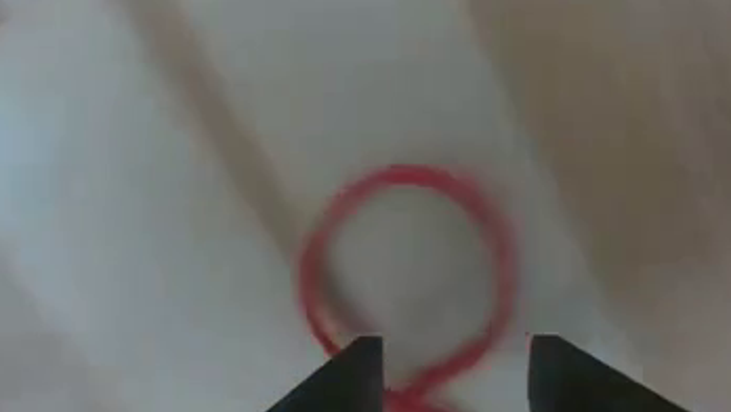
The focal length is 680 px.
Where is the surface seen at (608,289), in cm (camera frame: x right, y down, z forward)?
(4.0, 1.4, 11.0)

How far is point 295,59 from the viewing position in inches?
4.06

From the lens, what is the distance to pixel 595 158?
0.102 metres

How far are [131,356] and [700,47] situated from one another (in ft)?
0.359

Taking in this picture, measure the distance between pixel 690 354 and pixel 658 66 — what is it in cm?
5.0

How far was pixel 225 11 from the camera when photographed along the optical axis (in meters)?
0.102

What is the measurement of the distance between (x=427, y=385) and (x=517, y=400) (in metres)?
0.017

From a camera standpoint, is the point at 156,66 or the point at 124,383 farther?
the point at 124,383

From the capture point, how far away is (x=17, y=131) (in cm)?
11.4

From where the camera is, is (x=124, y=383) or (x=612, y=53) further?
(x=124, y=383)

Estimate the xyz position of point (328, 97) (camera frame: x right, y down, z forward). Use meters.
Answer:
(-0.005, -0.016, 0.105)

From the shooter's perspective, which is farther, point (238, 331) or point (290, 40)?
point (238, 331)

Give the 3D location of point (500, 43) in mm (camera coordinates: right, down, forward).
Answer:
(19, -23, 98)

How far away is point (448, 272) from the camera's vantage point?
11.3 centimetres

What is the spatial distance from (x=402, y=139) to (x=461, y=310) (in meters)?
0.031

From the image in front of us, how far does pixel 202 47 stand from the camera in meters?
0.104

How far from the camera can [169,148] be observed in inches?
4.38

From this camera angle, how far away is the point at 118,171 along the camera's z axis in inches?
4.48

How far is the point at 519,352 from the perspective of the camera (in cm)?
11.7

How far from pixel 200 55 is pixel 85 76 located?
1.9 centimetres

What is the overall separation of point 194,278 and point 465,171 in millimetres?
51
